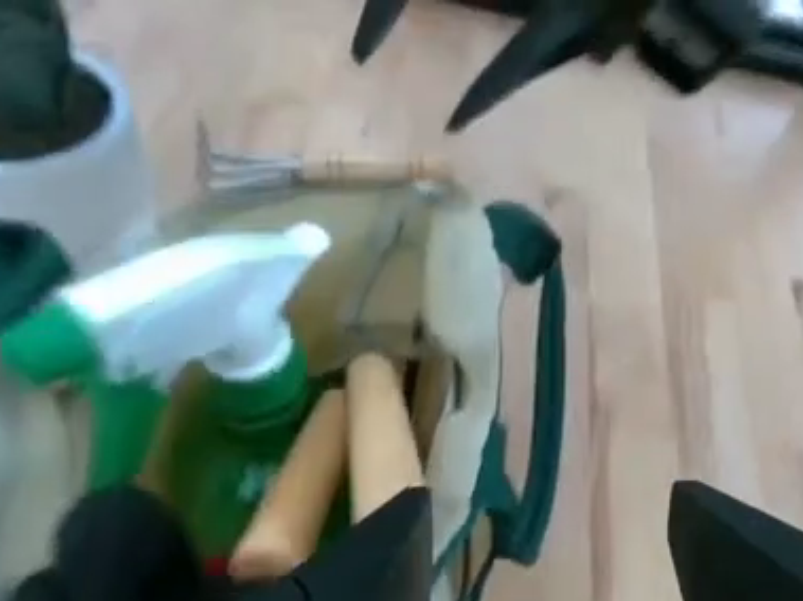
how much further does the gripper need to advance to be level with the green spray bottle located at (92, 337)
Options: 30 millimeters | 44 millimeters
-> 44 millimeters
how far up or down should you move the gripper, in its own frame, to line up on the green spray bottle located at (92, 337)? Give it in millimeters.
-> up by 16 millimeters
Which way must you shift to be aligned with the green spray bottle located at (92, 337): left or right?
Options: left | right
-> left
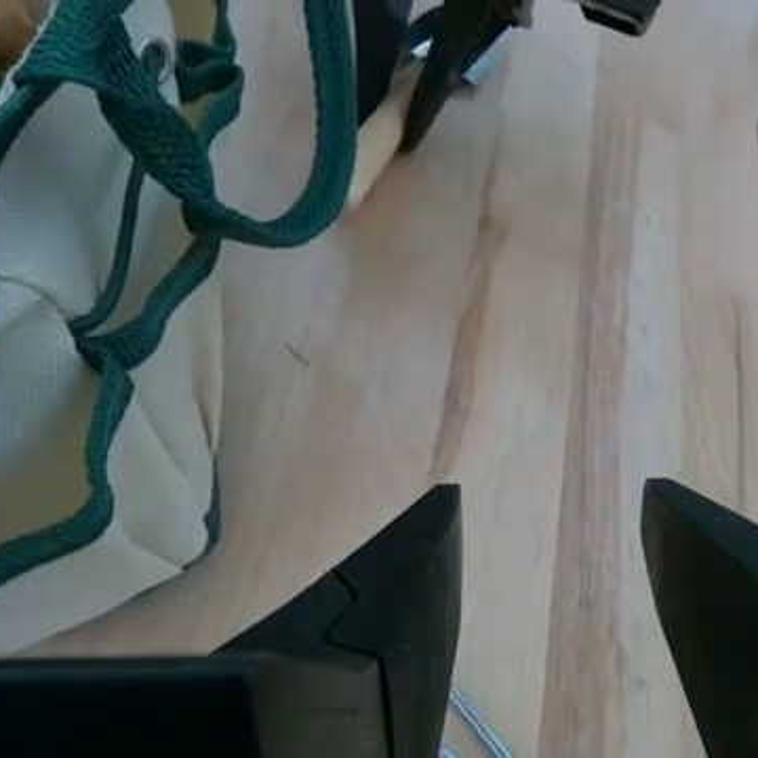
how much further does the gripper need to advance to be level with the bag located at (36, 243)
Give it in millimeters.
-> 8 millimeters
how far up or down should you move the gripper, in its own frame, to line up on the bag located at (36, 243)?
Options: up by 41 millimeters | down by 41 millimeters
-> up by 41 millimeters
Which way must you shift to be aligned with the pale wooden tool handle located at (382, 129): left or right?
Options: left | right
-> left
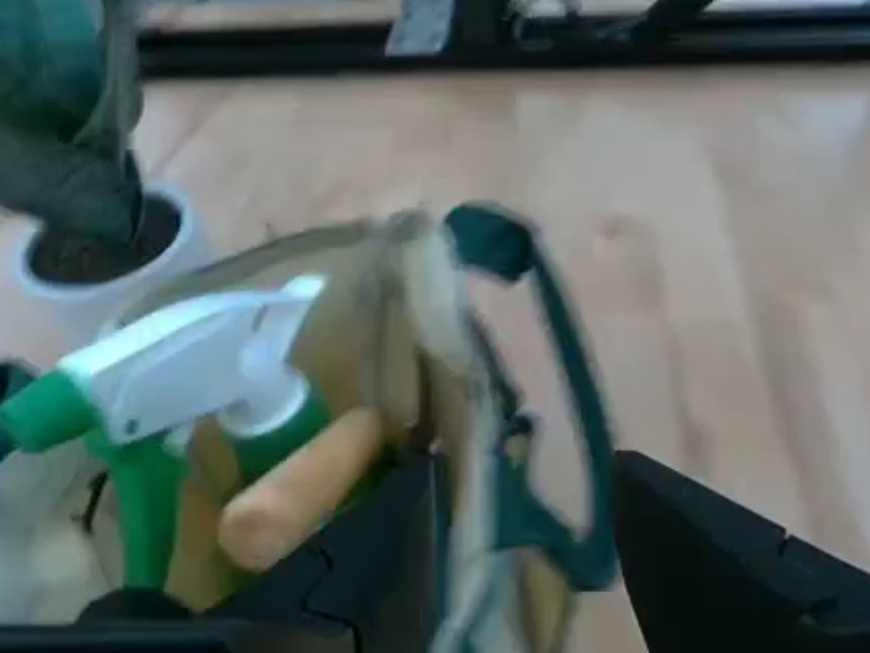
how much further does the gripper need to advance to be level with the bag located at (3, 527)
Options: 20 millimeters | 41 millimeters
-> 41 millimeters
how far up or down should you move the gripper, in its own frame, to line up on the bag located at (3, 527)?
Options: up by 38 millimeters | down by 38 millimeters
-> down by 38 millimeters
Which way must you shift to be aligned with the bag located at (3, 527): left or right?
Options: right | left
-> left
